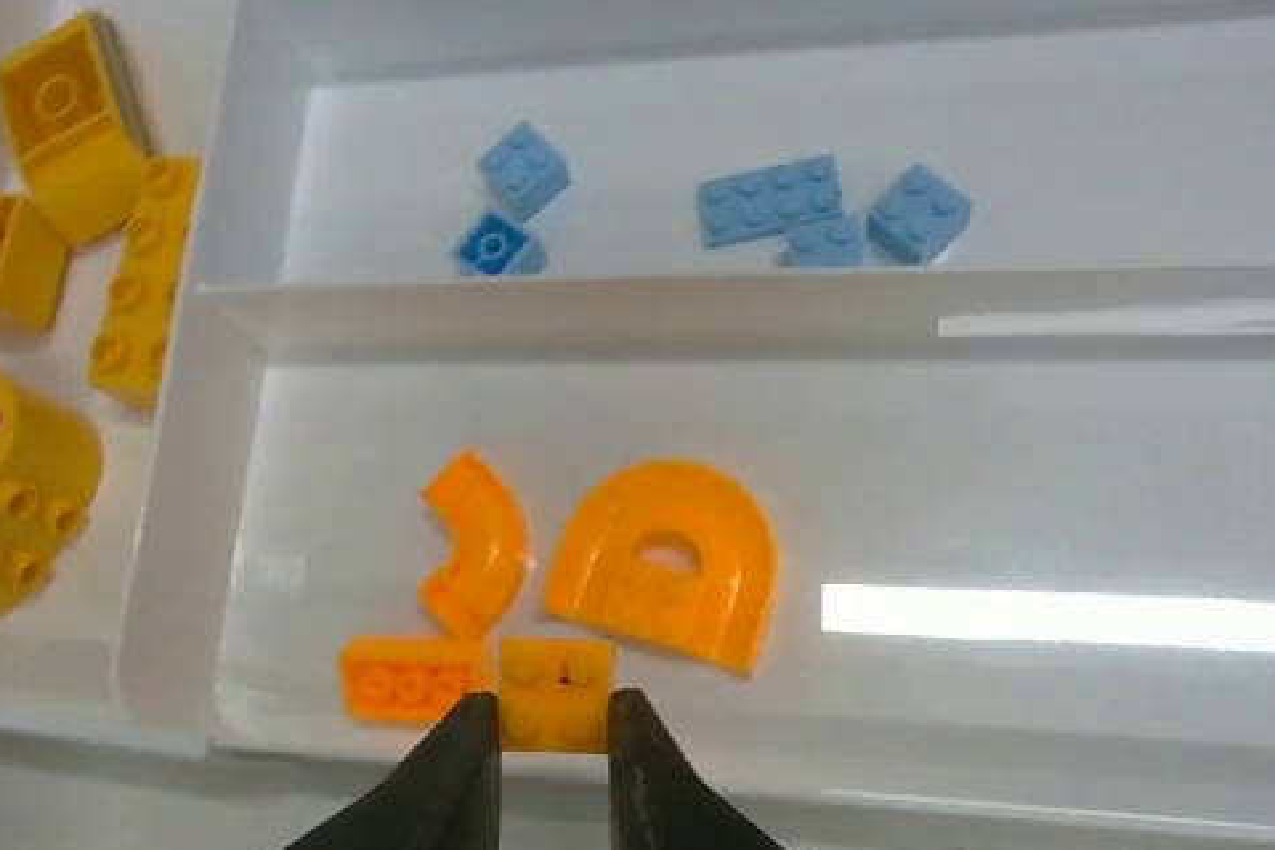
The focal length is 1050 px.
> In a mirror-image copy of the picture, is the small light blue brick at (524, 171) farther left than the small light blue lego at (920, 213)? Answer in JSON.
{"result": "no"}
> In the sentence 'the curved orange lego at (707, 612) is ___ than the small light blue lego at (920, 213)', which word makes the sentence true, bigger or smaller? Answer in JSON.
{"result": "bigger"}
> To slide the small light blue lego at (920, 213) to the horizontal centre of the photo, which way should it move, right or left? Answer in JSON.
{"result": "left"}
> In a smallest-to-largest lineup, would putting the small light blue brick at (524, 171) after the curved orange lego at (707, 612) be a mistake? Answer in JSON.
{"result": "yes"}
